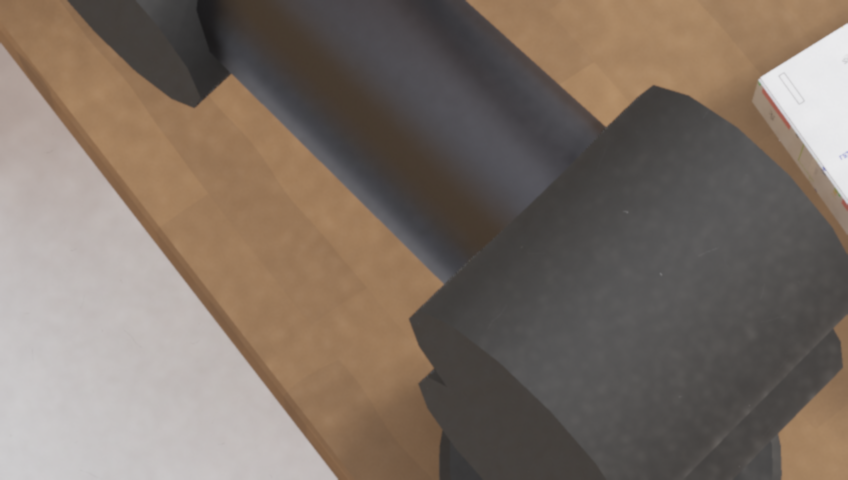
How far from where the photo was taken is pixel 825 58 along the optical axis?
1360 millimetres

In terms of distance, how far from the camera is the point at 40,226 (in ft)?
6.716

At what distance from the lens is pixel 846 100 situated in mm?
1354

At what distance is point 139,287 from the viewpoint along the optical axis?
6.679 ft

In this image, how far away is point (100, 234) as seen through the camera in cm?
204.6

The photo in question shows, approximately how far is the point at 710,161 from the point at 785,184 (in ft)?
0.083

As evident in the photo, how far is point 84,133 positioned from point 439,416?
0.259m

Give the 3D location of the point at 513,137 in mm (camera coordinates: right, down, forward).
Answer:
(30, -34, 1118)

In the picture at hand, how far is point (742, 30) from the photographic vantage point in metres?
1.393

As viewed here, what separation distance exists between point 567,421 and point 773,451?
0.877 ft

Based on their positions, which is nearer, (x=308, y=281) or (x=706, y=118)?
(x=706, y=118)

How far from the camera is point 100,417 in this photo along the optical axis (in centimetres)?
201.1

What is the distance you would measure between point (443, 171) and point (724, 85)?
0.952ft

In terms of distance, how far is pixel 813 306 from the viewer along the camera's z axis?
3.572ft

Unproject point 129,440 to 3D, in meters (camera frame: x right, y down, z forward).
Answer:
(-0.178, 0.121, 2.007)

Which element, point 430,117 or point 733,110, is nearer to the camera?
point 430,117

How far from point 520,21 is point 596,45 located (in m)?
0.033

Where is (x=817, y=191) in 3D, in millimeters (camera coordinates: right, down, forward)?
(162, -20, 1370)

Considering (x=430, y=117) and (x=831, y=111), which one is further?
(x=831, y=111)

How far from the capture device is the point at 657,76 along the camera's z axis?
1.386 metres

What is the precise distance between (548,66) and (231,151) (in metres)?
0.137
